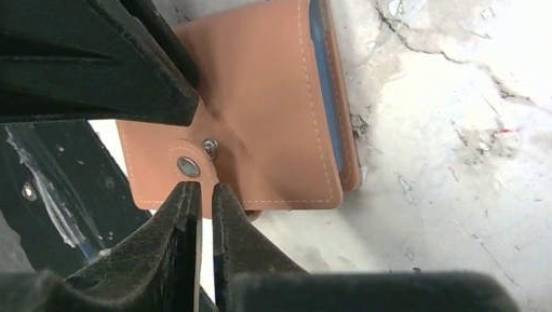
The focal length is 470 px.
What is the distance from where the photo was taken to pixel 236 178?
0.589 ft

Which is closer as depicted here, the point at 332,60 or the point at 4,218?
the point at 332,60

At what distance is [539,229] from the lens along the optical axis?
14.9 centimetres

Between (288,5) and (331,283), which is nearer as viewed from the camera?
(331,283)

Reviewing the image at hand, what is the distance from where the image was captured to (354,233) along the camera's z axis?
7.10 inches

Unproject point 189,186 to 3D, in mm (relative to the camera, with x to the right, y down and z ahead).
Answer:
(-26, 9, 139)

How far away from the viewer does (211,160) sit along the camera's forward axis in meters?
0.18

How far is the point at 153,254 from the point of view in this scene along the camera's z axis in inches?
3.43

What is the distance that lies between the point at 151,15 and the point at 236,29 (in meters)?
0.03

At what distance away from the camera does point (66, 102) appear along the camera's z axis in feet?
0.50

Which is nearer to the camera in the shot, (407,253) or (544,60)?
(544,60)

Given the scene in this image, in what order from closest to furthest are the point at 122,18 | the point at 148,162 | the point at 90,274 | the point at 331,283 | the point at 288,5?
the point at 331,283 → the point at 90,274 → the point at 122,18 → the point at 288,5 → the point at 148,162

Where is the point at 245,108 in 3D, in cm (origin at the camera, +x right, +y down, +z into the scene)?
(-1.1, -1.7, 17.1)

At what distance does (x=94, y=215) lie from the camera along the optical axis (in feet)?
0.85

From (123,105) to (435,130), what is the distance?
10.4cm

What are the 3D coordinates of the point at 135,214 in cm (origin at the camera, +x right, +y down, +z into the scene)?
(-7.4, 3.1, 24.3)

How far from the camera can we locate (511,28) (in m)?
0.14

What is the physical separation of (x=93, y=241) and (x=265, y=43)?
17.1 cm

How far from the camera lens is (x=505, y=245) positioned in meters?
0.15

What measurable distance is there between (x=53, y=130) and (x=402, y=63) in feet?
0.67

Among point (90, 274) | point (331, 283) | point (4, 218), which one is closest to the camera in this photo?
point (331, 283)

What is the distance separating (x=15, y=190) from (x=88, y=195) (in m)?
0.07
